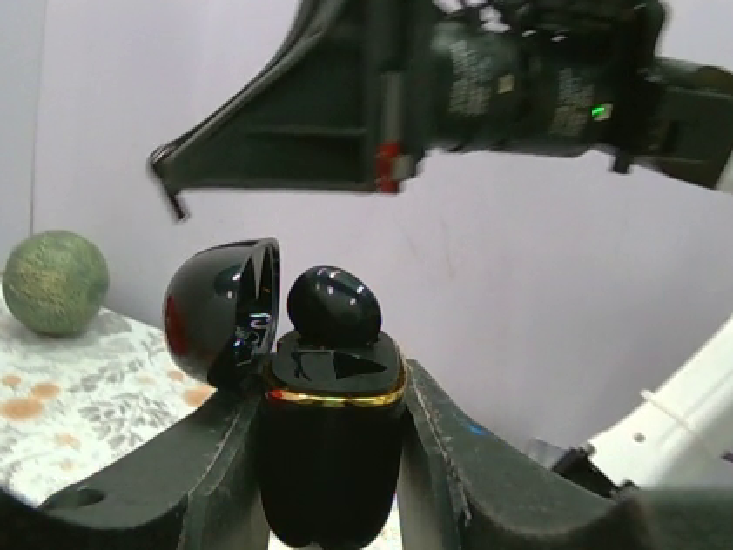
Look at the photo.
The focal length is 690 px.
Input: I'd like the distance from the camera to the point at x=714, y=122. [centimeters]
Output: 33.8cm.
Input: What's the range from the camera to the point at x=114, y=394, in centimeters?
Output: 71.6cm.
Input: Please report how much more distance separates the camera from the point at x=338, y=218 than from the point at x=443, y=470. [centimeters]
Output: 73.5cm.
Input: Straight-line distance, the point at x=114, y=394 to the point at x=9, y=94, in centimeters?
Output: 43.2cm.
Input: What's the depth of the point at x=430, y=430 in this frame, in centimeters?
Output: 10.0cm.
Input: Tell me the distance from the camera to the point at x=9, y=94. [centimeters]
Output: 86.1cm.
